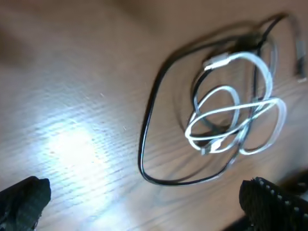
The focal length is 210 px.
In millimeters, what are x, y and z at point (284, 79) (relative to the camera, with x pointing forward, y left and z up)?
(284, -175, 49)

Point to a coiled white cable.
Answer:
[264,67]

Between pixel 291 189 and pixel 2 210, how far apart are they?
496mm

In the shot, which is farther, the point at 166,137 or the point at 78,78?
the point at 166,137

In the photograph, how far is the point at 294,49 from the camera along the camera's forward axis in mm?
270

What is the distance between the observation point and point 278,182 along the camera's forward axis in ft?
1.303

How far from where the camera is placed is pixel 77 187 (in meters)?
0.193

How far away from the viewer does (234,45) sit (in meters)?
0.220

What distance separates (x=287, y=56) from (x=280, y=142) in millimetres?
144

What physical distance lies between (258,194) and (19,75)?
0.157 metres

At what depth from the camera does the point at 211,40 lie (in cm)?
20.3

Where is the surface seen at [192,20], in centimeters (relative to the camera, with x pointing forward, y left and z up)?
(18.6, -3.4, 8.4)

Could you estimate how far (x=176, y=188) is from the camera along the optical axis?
0.261 m

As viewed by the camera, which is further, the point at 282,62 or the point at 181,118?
the point at 282,62

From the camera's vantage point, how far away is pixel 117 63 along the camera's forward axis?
168mm

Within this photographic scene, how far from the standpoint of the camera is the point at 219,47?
0.211 metres

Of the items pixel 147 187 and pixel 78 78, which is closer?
pixel 78 78

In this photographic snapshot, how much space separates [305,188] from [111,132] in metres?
0.429
